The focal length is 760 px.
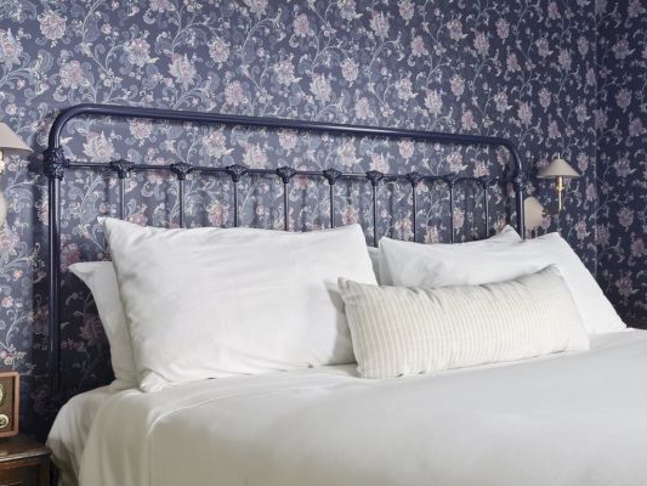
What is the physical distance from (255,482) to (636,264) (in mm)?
2808

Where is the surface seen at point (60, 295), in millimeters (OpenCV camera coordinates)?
(-772, 155, 2223)

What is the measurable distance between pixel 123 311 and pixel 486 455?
3.97 feet

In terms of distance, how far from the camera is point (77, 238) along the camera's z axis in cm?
227

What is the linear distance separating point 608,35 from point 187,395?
301 cm

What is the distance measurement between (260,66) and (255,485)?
166cm

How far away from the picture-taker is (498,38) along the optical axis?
11.1ft

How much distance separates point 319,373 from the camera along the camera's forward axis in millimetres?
1970

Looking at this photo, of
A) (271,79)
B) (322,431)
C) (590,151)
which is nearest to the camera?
(322,431)

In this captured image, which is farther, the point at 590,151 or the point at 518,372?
the point at 590,151

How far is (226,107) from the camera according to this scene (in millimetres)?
2573

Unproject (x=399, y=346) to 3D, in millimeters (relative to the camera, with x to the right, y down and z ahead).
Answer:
(196, 266, 1943)

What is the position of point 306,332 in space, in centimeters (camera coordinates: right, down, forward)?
(-5, 24, 207)

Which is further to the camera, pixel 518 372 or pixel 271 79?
pixel 271 79

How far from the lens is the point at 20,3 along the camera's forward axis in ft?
7.21

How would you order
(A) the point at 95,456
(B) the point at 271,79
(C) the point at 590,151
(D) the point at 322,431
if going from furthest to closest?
(C) the point at 590,151 > (B) the point at 271,79 > (A) the point at 95,456 > (D) the point at 322,431

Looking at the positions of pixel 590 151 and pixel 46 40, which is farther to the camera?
pixel 590 151

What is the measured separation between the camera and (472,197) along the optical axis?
10.7ft

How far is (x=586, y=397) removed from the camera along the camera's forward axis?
1.54 metres

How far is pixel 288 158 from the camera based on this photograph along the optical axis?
8.91ft

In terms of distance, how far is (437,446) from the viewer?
49.1 inches

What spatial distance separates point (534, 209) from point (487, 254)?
3.16 ft

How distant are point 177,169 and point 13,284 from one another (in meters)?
0.60
